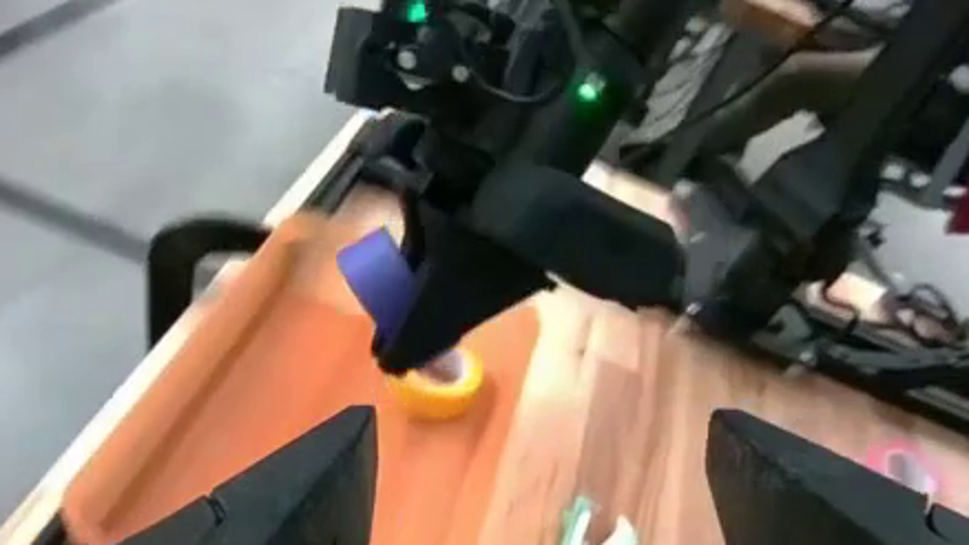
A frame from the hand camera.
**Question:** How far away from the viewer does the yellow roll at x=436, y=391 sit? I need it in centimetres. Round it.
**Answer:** 48 centimetres

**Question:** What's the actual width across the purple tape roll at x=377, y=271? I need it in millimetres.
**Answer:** 25 millimetres

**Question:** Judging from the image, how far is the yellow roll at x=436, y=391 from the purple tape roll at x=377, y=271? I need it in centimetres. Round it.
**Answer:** 19 centimetres

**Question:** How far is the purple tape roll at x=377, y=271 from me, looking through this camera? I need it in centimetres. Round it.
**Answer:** 30 centimetres

